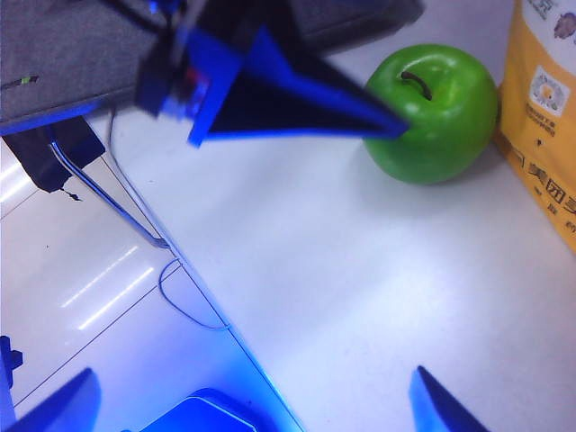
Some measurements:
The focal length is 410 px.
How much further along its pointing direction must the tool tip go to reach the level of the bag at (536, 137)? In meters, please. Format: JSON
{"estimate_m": 0.140}
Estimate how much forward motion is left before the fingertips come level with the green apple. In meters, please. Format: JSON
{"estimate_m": 0.175}
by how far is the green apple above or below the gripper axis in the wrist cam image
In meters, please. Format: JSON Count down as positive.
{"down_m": -0.022}
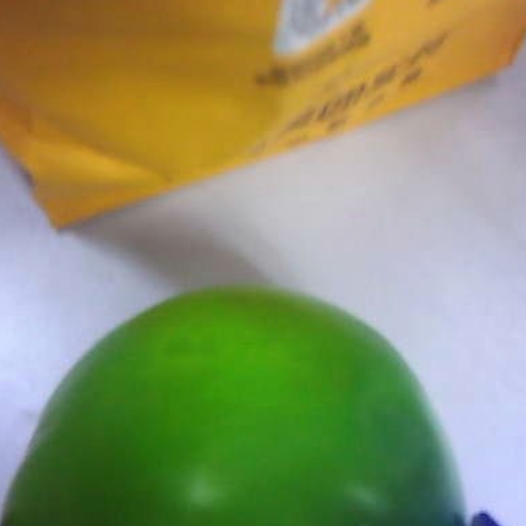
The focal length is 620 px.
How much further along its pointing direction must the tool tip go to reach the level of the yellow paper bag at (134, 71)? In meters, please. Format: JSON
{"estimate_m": 0.027}
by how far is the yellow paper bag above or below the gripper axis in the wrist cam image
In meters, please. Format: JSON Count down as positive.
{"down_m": -0.062}
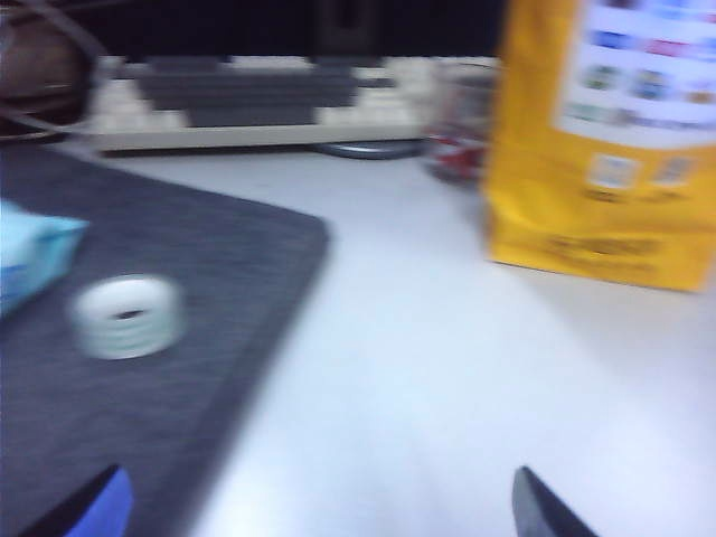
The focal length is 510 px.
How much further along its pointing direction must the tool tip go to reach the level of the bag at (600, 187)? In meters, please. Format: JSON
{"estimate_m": 0.236}
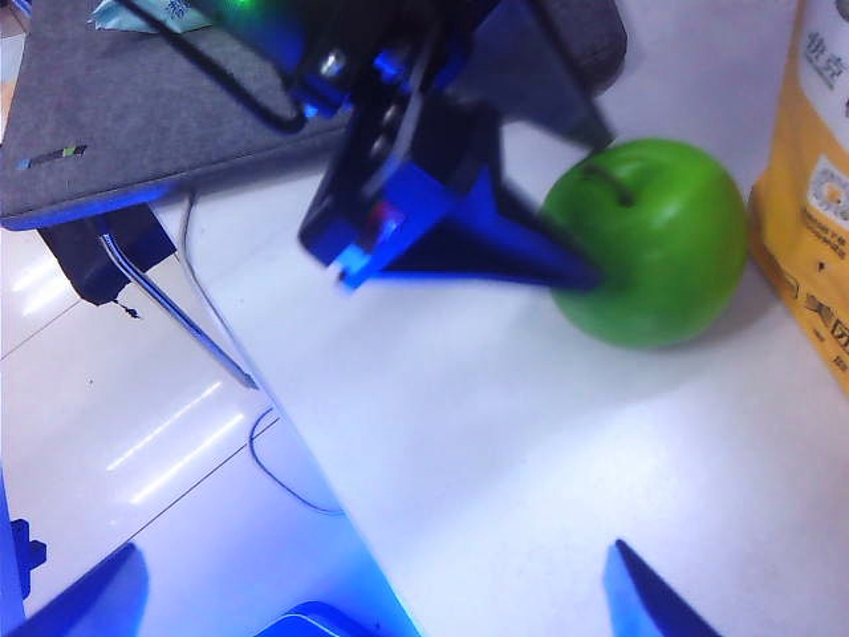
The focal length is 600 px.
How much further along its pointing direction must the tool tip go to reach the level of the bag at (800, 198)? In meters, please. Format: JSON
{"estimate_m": 0.133}
